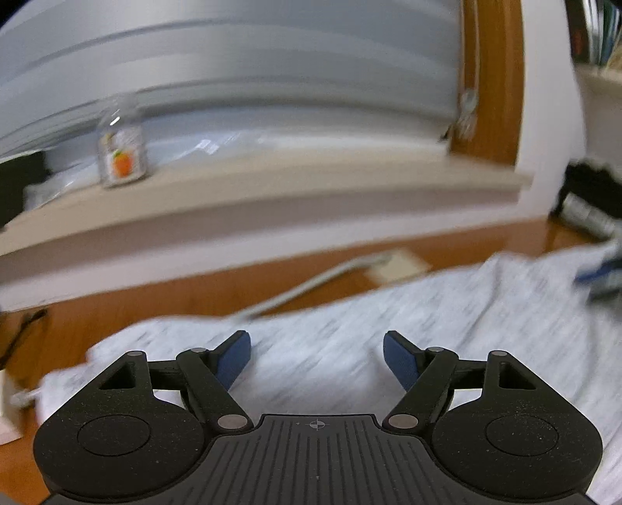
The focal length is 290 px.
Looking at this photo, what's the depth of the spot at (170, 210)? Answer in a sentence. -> Its depth is about 21.0 centimetres.
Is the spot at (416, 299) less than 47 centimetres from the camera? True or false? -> true
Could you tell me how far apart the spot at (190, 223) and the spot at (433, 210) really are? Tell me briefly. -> About 32.4 centimetres apart.
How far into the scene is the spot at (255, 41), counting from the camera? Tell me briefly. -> 24.9 centimetres, roughly.
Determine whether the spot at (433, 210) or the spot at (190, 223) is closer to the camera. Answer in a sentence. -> The nearer one is the spot at (190, 223).
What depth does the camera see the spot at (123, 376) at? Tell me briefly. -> Close to 7.5 centimetres.
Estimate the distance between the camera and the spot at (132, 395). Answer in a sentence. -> I'd say 6.3 centimetres.
